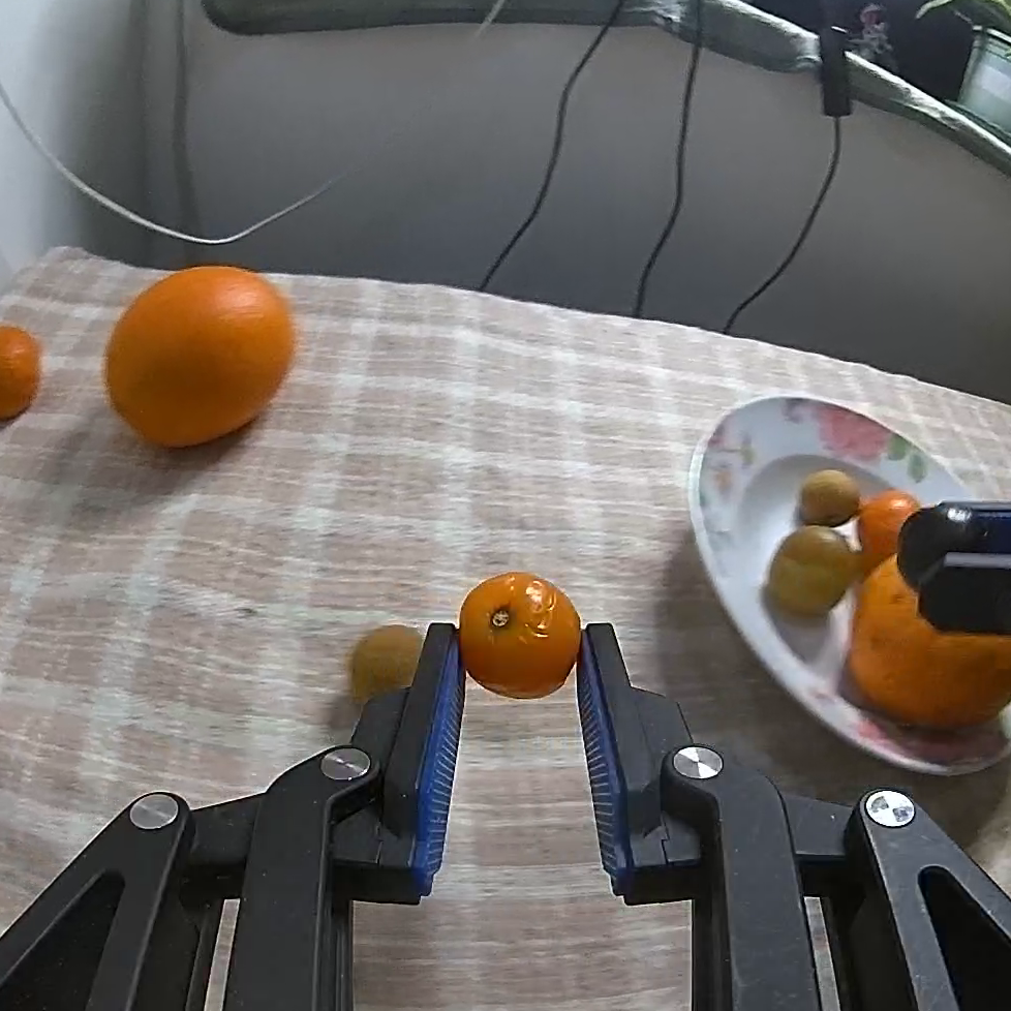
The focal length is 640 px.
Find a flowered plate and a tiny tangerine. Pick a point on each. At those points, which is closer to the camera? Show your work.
Flowered plate: at (748, 470), depth ~ 24.2 cm
Tiny tangerine: at (519, 624), depth ~ 11.0 cm
Compare the depths: 11.0 < 24.2
Answer: tiny tangerine
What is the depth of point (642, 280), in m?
0.480
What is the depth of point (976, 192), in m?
0.409
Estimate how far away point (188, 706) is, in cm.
15.2
